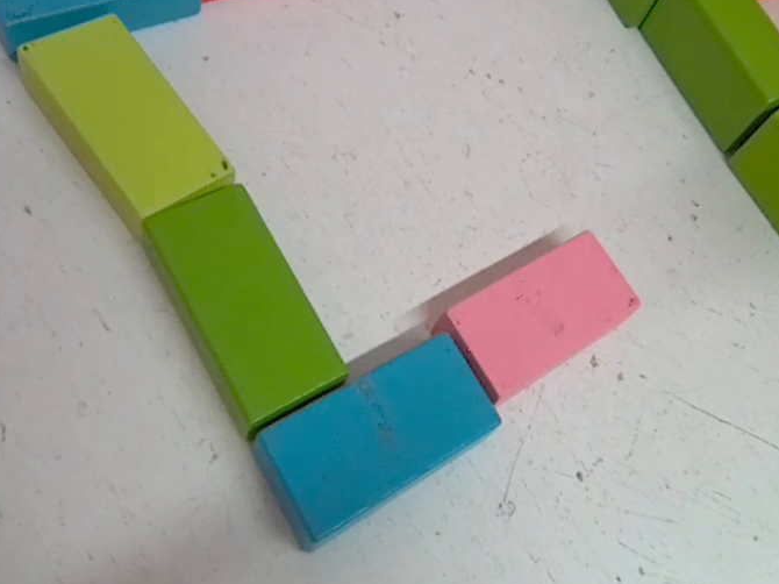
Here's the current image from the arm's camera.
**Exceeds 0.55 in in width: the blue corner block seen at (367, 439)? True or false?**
true

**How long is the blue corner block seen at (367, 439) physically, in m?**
approximately 0.060 m

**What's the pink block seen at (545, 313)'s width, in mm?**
approximately 29 mm

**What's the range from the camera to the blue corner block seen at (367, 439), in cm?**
approximately 19.8 cm

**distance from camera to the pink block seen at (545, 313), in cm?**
approximately 22.9 cm

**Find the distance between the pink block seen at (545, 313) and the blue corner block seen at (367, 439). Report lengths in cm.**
approximately 6.6 cm

